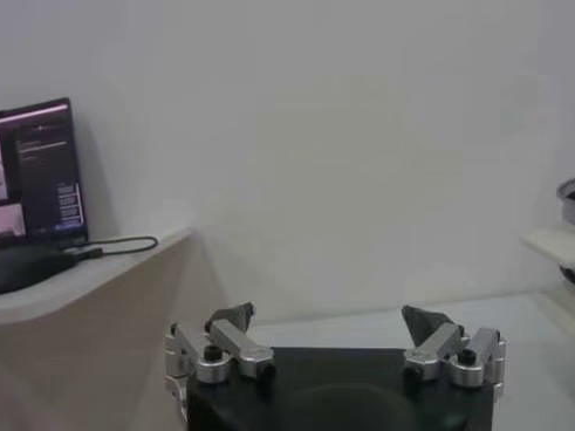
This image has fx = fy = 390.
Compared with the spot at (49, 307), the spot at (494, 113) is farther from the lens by 19 centimeters.
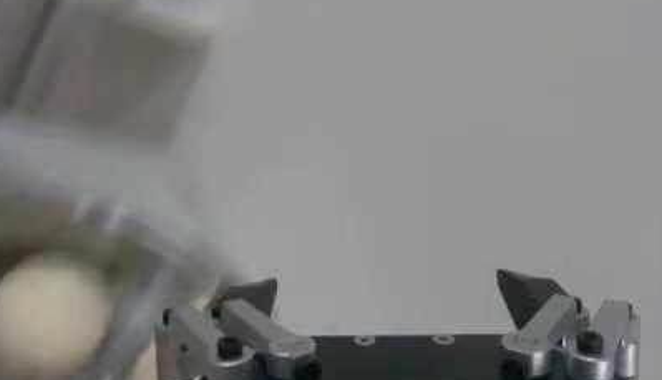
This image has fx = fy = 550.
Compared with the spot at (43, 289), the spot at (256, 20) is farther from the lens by 46 centimeters.
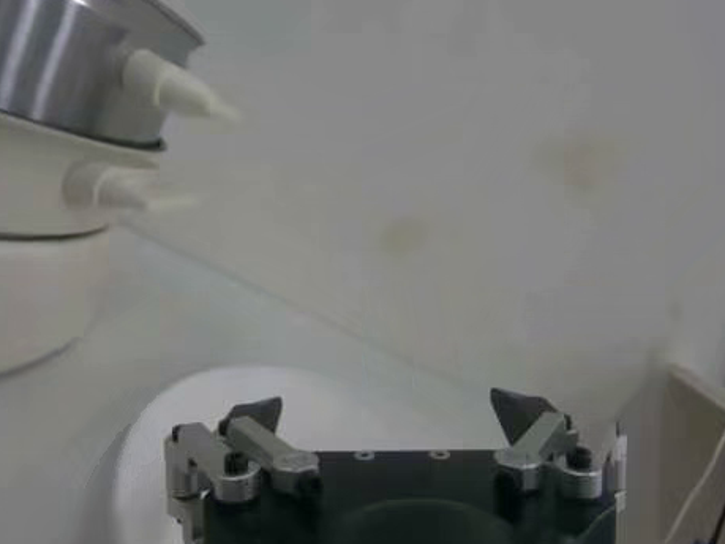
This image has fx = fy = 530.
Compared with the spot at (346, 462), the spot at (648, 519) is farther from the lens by 45 centimeters.
